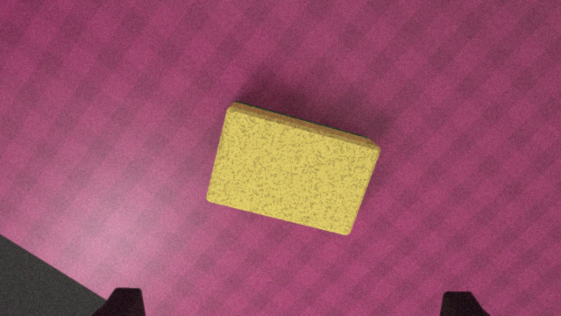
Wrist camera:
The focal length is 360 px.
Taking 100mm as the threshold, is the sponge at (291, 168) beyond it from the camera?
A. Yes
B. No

A

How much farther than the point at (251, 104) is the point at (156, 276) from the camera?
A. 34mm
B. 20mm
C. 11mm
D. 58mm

A

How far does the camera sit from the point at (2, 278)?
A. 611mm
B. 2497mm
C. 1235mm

C

